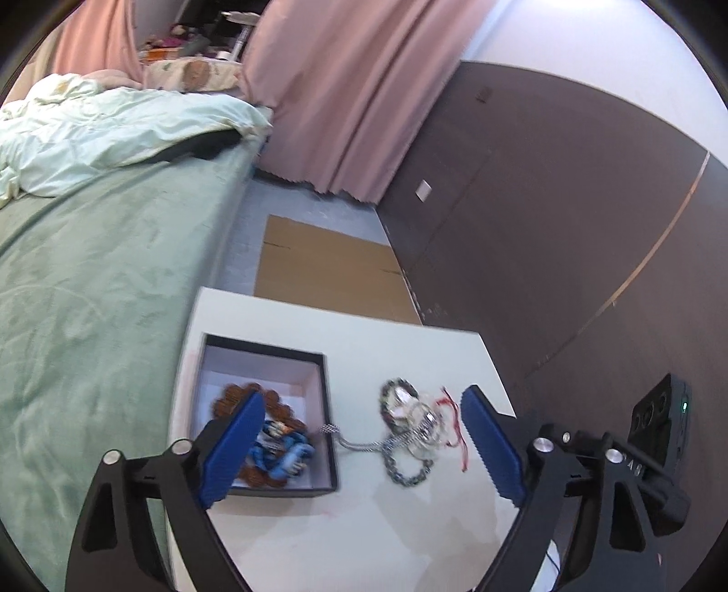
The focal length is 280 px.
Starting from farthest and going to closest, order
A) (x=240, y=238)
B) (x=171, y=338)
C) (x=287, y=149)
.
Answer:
(x=287, y=149), (x=240, y=238), (x=171, y=338)

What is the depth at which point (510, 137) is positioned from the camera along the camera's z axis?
82.3cm

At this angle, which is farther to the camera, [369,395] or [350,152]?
[350,152]

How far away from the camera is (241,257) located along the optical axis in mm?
1000

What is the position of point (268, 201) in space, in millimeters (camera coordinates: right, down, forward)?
(-509, -588, 1344)

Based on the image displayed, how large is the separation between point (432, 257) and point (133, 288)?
44.85 inches

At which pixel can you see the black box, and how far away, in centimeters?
(269,350), 22.3 centimeters

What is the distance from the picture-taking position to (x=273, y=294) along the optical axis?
0.951m

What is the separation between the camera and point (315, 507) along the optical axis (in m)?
0.196

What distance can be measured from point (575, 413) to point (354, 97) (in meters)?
1.622

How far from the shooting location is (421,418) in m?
0.305

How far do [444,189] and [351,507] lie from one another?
1279mm

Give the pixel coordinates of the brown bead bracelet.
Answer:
[237, 394]

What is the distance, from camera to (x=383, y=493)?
0.229m

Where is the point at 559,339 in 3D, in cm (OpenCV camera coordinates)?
(53.2, 7.2, 62.5)

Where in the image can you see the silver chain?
[359,444]

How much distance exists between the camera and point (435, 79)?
1.107m

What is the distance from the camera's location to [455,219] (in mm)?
1092

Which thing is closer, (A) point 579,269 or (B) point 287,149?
(A) point 579,269

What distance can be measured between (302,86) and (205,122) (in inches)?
37.56
